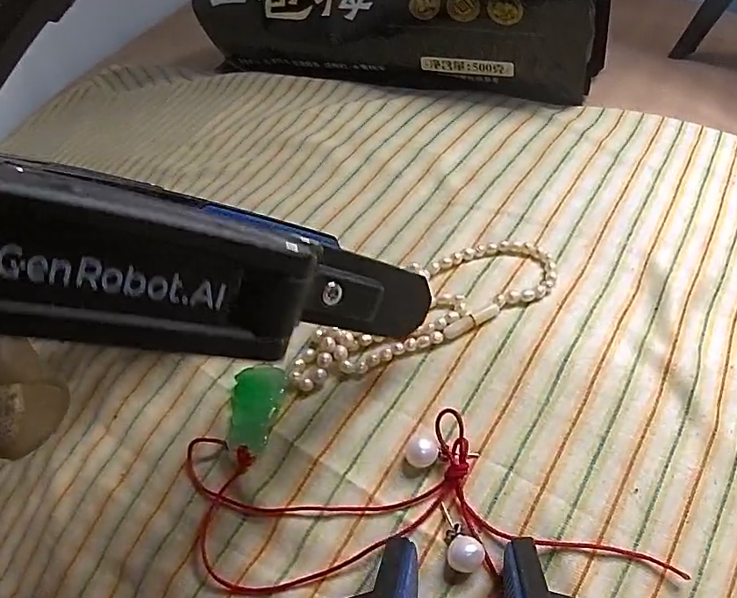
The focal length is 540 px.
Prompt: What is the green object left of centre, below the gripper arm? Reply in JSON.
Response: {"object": "carved green pendant on a red cord"}

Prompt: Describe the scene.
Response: A pearl necklace, a carved green pendant on a knotted red cord and two white pearl pieces lie on a striped cloth. A black gripper arm reaches in from the left, partly covering the necklace, and two more gripper tips show at the bottom edge. A black package with Chinese writing stands at the back.

Prompt: How far does the point at (171, 68) lie from the point of view of this shot?
Response: about 35.3 centimetres

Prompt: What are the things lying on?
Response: A striped, cream-coloured cloth

